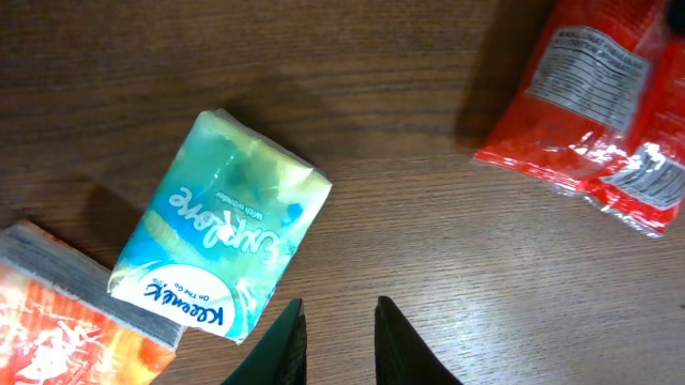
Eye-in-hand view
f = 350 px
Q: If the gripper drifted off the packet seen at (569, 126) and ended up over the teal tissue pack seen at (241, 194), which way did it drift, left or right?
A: Left
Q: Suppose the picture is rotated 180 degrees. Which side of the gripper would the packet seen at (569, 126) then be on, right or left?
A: Left
